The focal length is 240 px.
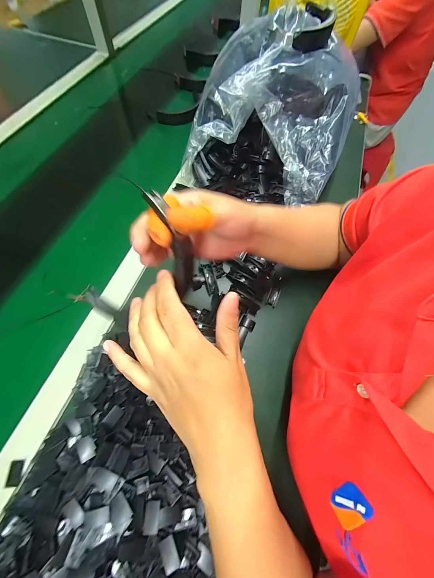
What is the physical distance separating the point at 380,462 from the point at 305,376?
0.099 meters

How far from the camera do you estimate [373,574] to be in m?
0.137

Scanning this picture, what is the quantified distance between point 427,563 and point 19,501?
37.3 cm

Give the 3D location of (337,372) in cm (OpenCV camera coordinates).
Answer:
(11.6, 8.1, 22.8)

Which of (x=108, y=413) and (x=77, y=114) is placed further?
(x=77, y=114)

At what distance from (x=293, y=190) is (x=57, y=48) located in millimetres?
875

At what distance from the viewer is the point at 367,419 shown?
190mm

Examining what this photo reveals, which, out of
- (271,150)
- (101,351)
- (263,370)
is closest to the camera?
(101,351)

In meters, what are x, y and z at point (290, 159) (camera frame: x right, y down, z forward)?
(0.139, -0.244, 0.447)

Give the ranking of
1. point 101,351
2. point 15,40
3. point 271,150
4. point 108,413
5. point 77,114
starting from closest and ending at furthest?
1. point 108,413
2. point 101,351
3. point 271,150
4. point 77,114
5. point 15,40

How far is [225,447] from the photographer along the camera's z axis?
16.8 centimetres

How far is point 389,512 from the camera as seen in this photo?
149 mm

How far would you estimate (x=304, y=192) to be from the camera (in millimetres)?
438

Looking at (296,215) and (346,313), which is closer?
(346,313)

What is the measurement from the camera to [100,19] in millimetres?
676

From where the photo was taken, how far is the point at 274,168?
46.2 cm

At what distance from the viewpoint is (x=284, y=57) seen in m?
0.422

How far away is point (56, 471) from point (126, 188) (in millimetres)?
541

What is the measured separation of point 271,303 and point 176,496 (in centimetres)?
28.0

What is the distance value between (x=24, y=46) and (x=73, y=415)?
1044 mm

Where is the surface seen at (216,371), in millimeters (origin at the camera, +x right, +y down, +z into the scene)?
(0, 62, 178)

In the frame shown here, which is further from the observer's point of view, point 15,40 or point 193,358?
point 15,40

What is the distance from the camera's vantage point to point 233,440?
0.170 meters
